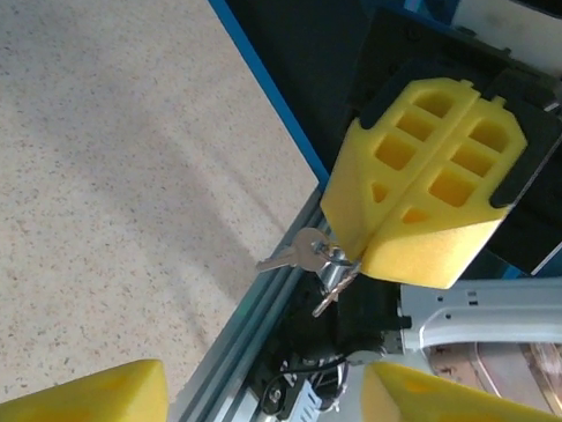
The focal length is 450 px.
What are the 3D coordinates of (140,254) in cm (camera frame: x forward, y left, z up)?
(41.4, 13.2, -4.1)

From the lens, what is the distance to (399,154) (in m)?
0.134

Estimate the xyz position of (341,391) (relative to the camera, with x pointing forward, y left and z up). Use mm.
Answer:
(576, -77, -231)

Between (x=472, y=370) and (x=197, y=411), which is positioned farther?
(x=472, y=370)

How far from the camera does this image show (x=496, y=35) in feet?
0.532

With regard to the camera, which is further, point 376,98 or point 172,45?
point 172,45

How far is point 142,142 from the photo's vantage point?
461 mm

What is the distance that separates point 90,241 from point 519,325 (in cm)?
39.6

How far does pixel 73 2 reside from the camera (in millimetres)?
446

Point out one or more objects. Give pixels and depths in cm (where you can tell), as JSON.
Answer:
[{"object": "silvery key", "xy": [286, 251]}, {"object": "table", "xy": [61, 115], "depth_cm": 39.4}]

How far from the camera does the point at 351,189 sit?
0.428 ft

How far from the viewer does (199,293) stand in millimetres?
456

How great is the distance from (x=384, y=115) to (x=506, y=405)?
0.293ft

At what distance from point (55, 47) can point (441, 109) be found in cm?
39.5

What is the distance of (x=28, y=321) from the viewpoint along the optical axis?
316mm

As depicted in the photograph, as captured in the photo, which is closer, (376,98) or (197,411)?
(376,98)

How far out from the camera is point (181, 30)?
1.892 feet

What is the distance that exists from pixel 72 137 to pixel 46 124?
0.024m
